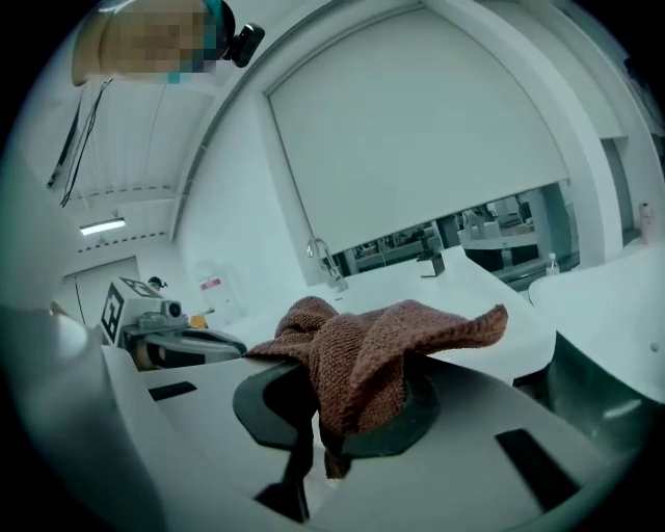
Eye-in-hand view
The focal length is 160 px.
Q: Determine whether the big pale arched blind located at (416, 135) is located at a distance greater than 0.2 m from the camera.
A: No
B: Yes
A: B
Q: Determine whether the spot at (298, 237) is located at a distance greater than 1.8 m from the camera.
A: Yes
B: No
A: B
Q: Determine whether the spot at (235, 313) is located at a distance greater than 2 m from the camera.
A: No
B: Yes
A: A
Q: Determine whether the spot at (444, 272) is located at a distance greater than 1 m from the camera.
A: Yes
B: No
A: B
